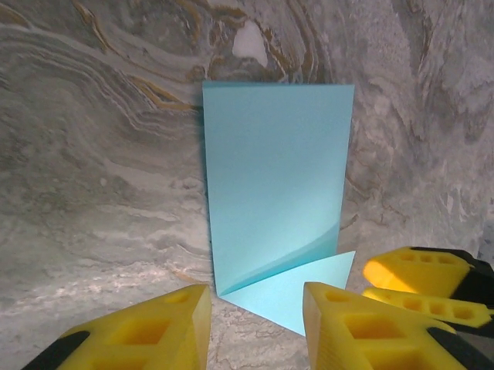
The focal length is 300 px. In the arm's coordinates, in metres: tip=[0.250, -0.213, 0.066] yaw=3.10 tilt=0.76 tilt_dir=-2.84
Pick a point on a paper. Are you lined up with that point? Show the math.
Paper: pixel (276, 136)
Going straight down, the gripper lands at: (172, 246)
Offset right in the image ~ 0.062 m
Offset up in the image ~ 0.046 m
Image right, in the arm's axes = (cos(yaw), sin(yaw)) = (cos(3.10), sin(3.10)) = (-0.999, 0.042)
Image up, in the arm's axes = (-sin(yaw), cos(yaw)) = (-0.042, -0.999)
Move = offset right * image right + offset up * image up = 0.062 * (-0.999, 0.042) + 0.046 * (-0.042, -0.999) = (-0.064, -0.043) m
Target = tip + move = (0.250, -0.213) + (-0.064, -0.043) = (0.186, -0.256) m
Length of the move = sqrt((-0.064)**2 + (-0.043)**2) = 0.077 m
Lined up (within 0.02 m)? 0.077 >= 0.02, so no
